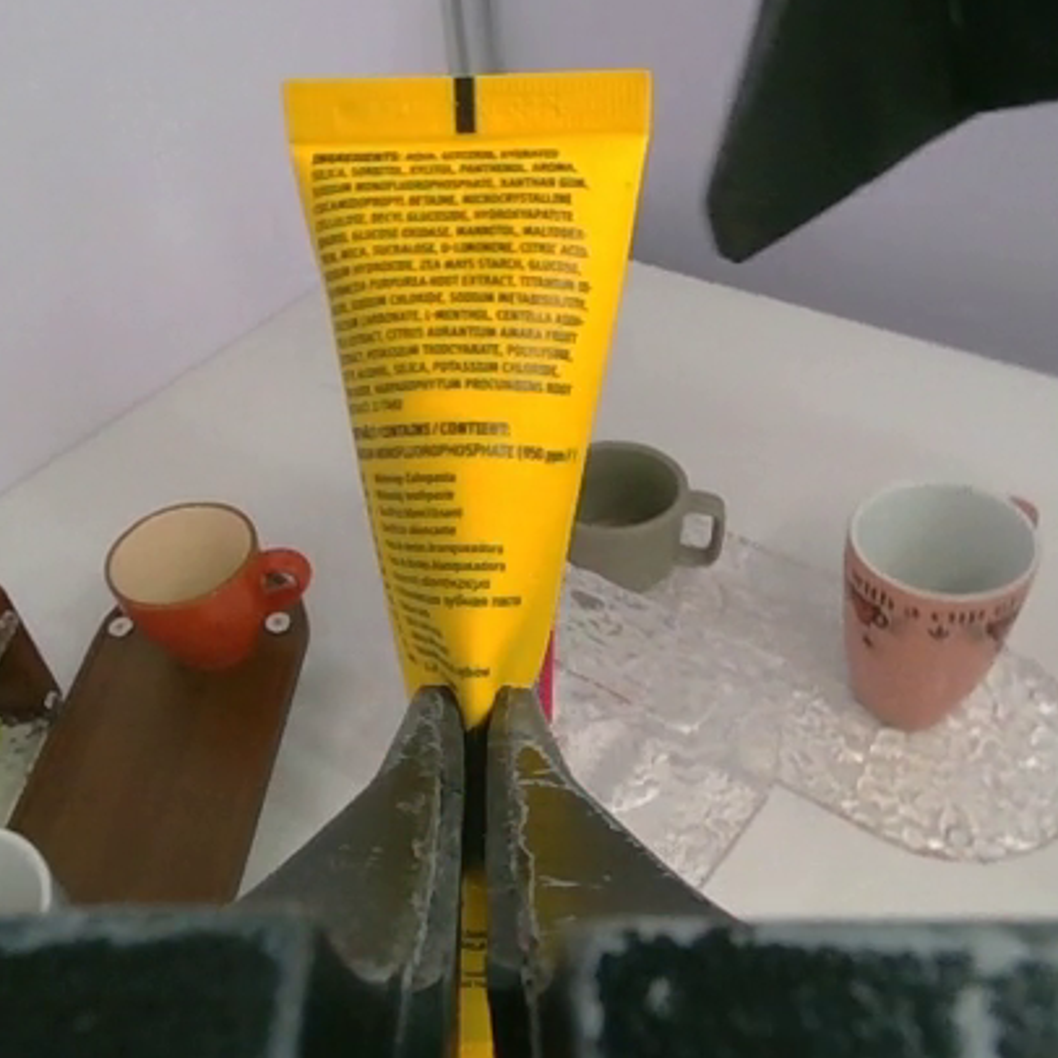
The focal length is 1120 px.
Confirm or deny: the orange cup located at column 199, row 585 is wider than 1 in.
Yes
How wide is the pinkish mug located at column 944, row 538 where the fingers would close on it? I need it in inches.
Something like 2.4 in.
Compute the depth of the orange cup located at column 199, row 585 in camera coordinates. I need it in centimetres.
About 48.3 cm from the camera.
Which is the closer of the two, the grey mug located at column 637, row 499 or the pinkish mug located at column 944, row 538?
The pinkish mug is nearer the lens.
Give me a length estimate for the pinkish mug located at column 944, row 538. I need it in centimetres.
That's around 9.4 cm.
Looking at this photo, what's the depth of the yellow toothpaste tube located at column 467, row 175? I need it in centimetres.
I'd estimate 13.6 cm.
